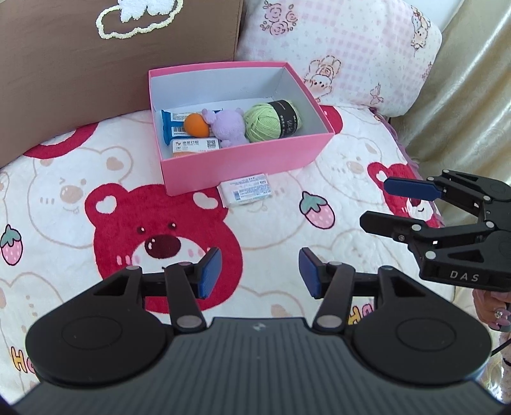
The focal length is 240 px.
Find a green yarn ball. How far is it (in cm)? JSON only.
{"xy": [265, 123], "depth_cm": 41.6}
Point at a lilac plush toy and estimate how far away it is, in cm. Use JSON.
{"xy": [228, 128], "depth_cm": 40.4}
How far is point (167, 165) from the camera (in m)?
0.297
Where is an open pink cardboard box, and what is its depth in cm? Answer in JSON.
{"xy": [246, 160], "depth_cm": 36.3}
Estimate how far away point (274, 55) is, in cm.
44.4
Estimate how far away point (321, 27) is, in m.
0.404
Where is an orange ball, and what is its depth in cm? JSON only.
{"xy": [196, 125], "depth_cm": 39.4}
